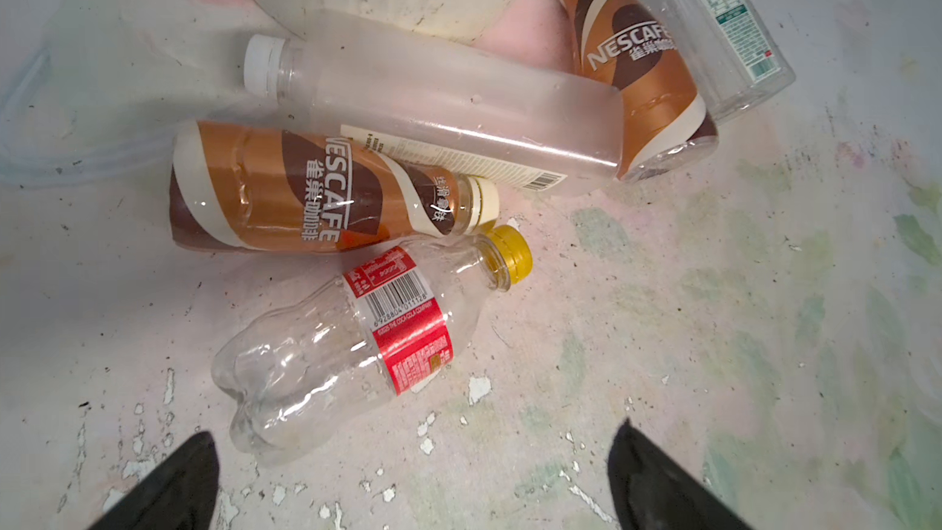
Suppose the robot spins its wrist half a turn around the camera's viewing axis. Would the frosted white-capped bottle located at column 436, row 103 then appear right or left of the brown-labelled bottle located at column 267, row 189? left
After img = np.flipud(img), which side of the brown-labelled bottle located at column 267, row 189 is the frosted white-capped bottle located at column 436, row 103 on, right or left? right
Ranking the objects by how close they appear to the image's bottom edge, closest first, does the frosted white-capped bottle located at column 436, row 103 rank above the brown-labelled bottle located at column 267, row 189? no
